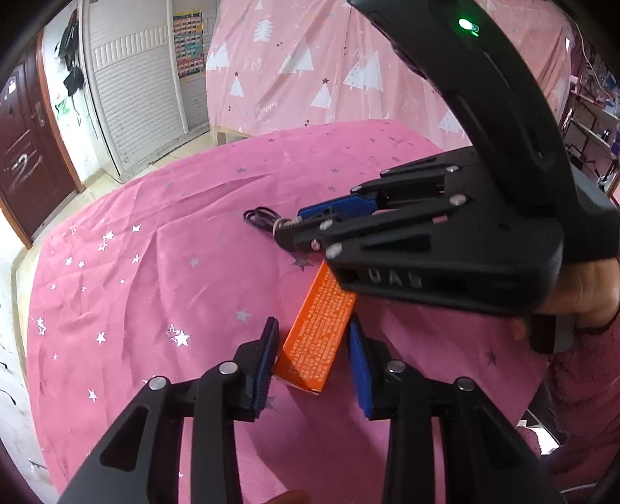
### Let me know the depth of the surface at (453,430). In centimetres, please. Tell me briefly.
I'd estimate 4.9cm.

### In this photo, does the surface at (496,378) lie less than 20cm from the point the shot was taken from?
Yep

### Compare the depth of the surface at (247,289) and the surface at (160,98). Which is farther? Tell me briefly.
Farther: the surface at (160,98)

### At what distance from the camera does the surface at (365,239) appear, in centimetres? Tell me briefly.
Looks like 8.4cm.

